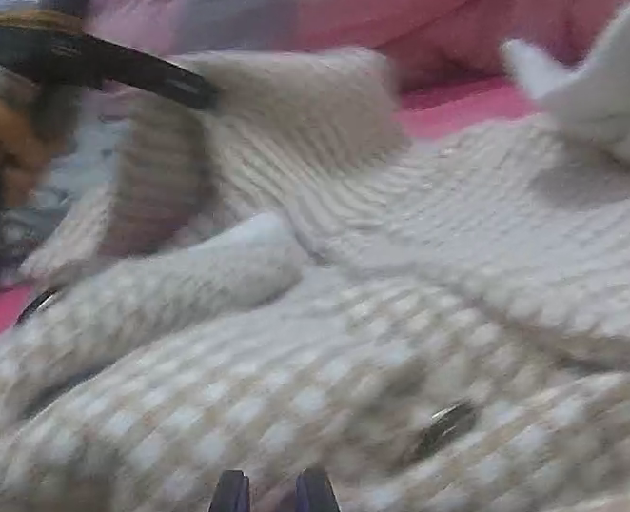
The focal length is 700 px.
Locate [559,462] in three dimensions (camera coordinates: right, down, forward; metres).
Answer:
(0.058, 0.047, 0.157)

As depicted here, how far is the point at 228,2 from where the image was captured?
0.674 metres

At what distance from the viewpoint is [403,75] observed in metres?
0.731

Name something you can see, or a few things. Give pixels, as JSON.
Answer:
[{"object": "beige-and-white checked knit garment", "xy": [519, 313]}]

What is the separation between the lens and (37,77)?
35.5 cm

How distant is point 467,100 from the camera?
2.112 feet

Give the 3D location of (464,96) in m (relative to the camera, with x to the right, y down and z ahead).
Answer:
(0.141, -0.151, 0.652)

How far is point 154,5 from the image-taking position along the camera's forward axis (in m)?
0.709

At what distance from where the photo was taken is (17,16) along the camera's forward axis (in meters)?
0.336

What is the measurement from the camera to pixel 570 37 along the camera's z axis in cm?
64.3

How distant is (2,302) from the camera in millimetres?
531
